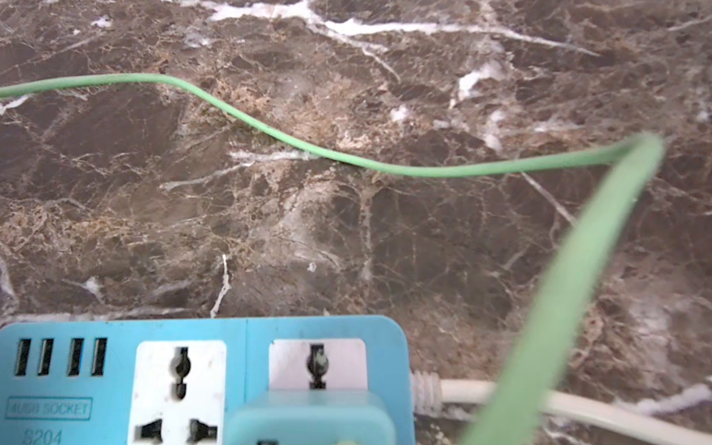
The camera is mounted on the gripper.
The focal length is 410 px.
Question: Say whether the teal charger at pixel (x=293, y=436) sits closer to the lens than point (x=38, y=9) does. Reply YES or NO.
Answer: YES

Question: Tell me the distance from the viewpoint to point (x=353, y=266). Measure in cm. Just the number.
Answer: 18.1

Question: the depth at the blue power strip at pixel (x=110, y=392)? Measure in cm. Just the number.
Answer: 13.7

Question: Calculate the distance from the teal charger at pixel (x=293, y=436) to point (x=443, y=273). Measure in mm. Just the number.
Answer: 106

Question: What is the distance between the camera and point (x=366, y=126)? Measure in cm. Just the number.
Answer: 19.9

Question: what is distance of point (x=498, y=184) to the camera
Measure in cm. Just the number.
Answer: 19.1

